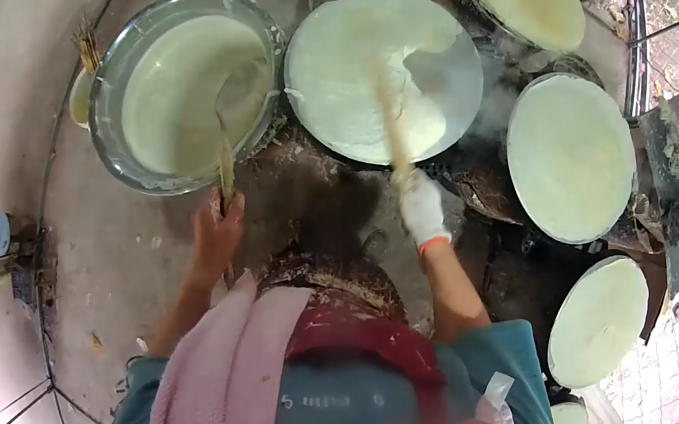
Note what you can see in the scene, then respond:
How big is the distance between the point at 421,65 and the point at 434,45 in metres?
0.058

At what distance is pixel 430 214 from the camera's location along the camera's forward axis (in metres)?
0.490

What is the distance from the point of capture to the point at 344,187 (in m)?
1.330

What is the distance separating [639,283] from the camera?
1.802 feet

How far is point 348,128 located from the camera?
22.65 inches

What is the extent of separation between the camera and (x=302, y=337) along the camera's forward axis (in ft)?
0.927

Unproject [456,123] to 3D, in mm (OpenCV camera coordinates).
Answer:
(220, -174, 570)

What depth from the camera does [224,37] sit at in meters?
0.714

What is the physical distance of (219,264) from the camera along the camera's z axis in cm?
38.9

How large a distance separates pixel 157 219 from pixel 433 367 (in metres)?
1.450

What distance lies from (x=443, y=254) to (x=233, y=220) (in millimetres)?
306

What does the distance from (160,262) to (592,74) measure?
211.0 cm

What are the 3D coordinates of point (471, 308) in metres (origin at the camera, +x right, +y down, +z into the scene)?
(0.192, 0.140, 0.424)

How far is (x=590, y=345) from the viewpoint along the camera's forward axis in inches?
23.32

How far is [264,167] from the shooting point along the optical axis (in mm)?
1324

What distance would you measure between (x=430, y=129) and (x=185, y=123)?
2.030 feet

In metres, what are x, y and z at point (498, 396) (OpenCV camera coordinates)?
(0.128, 0.149, 0.206)
